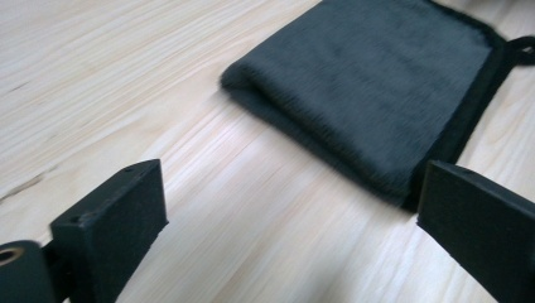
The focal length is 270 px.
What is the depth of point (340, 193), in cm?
15.9
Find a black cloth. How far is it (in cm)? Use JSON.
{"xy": [374, 78], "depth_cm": 20.5}
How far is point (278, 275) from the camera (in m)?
0.13
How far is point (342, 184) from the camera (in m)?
0.16
